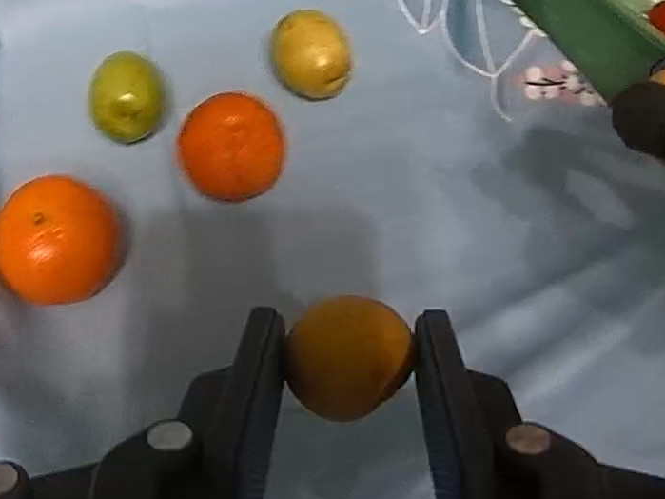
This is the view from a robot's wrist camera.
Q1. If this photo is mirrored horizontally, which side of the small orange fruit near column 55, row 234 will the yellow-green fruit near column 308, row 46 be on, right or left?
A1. Left.

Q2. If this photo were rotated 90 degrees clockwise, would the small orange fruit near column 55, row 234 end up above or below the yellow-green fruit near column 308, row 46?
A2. Above.

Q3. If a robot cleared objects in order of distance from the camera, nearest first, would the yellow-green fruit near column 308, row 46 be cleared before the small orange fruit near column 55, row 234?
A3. No.

